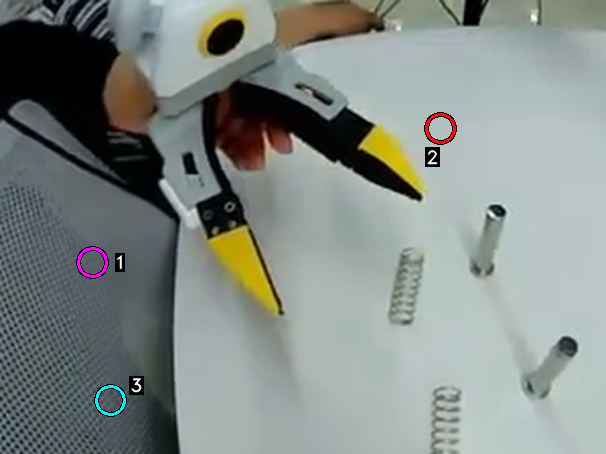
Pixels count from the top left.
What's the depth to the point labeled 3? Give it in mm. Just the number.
242
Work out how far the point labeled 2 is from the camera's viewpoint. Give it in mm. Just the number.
380
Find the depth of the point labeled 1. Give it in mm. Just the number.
281
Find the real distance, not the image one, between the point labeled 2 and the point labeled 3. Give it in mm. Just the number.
349
